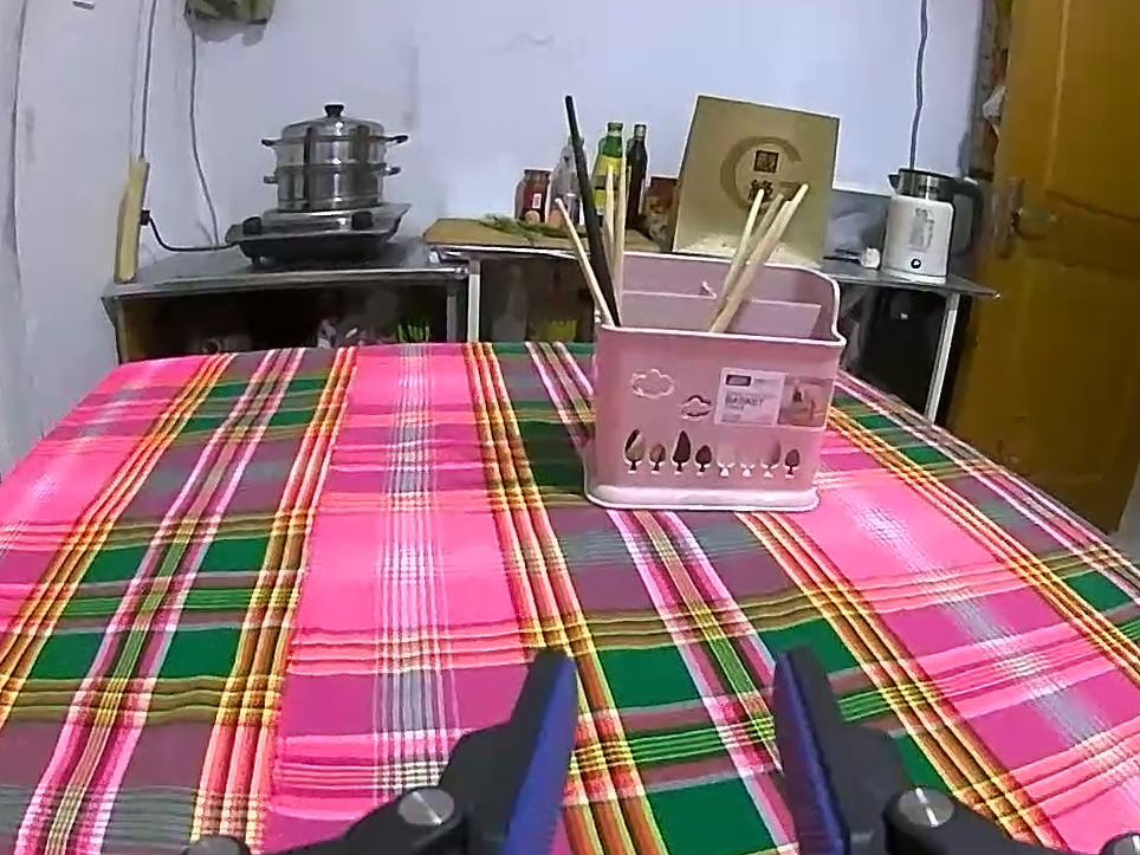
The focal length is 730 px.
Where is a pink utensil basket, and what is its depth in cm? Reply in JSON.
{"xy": [704, 422], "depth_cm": 42.4}
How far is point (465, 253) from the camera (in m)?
1.211
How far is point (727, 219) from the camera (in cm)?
132.6
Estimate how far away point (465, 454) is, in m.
0.482
